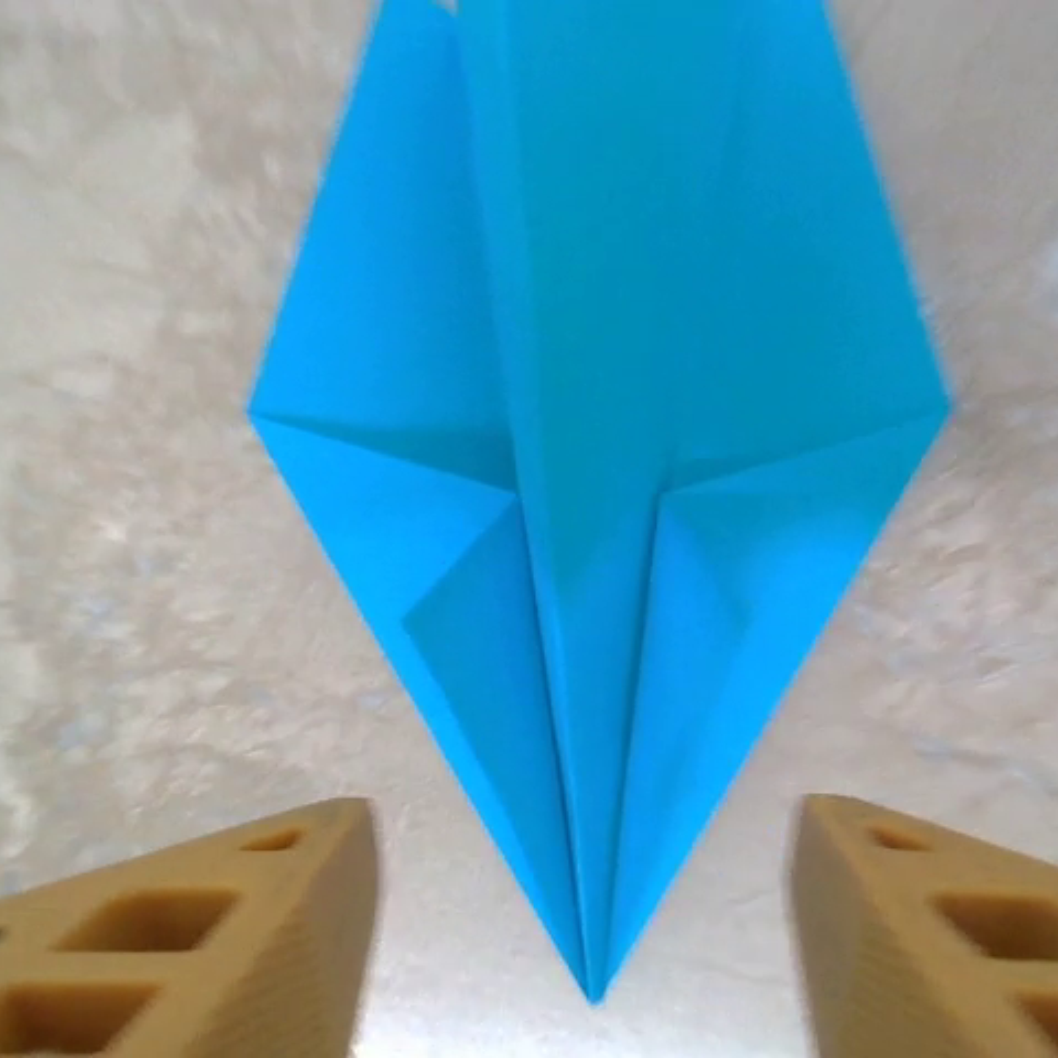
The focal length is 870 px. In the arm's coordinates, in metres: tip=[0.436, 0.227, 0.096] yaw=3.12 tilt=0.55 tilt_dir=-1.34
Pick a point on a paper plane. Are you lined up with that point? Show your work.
Paper plane: pixel (587, 439)
Going straight down, the gripper lands at: (647, 727)
Error right in the picture ≈ -0.008 m
Error up in the picture ≈ 0.052 m
Picture right, in the arm's axes = (cos(yaw), sin(yaw)) = (cos(3.12), sin(3.12)) = (-1.000, 0.022)
Picture up, in the arm's axes = (-sin(yaw), cos(yaw)) = (-0.022, -1.000)
Move = error right × picture right + error up × picture up = -0.008 × (-1.000, 0.022) + 0.052 × (-0.022, -1.000) = (0.007, -0.052) m
Target = tip + move = (0.436, 0.227) + (0.007, -0.052) = (0.443, 0.175) m
Length of the move = √(0.007² + (-0.052)²) = 0.052 m
Lined up (within 0.02 m)? 0.052 ≥ 0.02, so no
